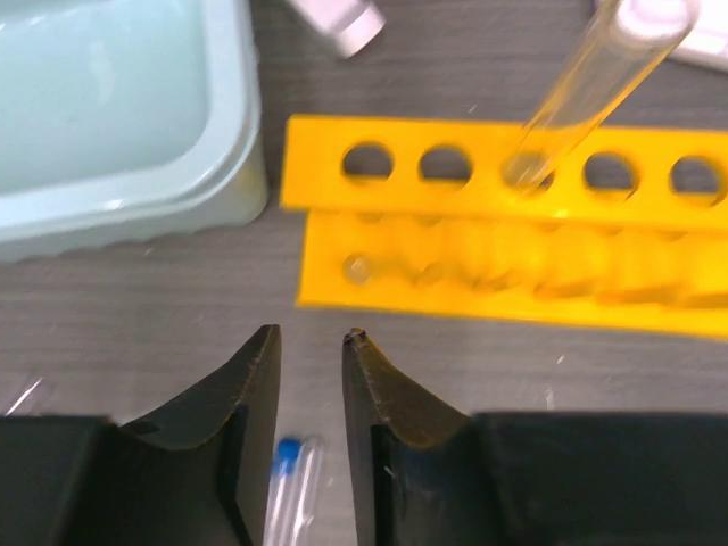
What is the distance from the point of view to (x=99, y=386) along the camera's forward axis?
11.26 inches

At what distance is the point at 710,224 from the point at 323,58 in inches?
8.69

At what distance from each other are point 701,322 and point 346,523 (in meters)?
0.218

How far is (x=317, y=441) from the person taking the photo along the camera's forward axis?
280mm

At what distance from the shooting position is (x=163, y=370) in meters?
0.286

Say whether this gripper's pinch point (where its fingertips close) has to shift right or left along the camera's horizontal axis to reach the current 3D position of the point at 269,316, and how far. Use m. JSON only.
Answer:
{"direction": "left", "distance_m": 0.040}

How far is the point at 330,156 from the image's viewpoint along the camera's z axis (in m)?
0.204

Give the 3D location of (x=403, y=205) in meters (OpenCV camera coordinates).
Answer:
(0.015, -0.027, 0.202)

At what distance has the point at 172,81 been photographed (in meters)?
0.301

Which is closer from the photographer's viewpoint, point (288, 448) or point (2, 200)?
point (2, 200)

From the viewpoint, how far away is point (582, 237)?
27.7cm

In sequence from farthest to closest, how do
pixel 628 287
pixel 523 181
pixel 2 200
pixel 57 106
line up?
1. pixel 57 106
2. pixel 628 287
3. pixel 523 181
4. pixel 2 200

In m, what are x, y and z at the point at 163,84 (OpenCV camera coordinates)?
(-0.127, -0.119, 0.300)

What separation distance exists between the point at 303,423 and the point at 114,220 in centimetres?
17.0

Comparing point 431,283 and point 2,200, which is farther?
point 431,283

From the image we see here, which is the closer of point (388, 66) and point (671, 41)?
point (671, 41)

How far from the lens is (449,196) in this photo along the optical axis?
7.92 inches

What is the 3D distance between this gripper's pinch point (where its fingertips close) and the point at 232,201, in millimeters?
101

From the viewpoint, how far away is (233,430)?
7.4cm

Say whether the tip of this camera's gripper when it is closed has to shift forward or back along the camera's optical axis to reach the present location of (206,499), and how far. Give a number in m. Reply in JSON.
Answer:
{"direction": "back", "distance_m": 0.091}

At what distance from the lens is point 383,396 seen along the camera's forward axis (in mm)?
91

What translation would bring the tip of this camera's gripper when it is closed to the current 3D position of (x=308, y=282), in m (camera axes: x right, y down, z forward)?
(-0.014, -0.014, 0.128)

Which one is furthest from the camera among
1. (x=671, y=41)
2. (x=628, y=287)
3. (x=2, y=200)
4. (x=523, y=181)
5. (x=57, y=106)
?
(x=57, y=106)

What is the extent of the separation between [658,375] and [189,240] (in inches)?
10.91

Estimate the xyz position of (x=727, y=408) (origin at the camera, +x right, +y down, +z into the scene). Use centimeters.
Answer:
(19.2, 7.2, 27.7)

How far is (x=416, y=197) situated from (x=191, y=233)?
158 mm

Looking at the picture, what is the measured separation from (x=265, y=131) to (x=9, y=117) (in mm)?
173
